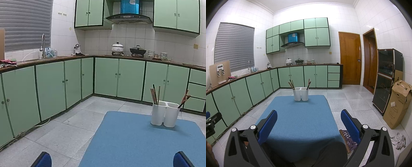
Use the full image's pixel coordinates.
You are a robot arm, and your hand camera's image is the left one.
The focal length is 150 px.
how much further back is point x=43, y=56 compared to point x=48, y=101
a. 25 centimeters
b. 37 centimeters
b
how much further back is point x=3, y=153 compared to point x=191, y=141
a. 25 centimeters
b. 51 centimeters
b
how much further back is point x=188, y=76 compared to point x=54, y=157
a. 94 centimeters
b. 178 centimeters
a
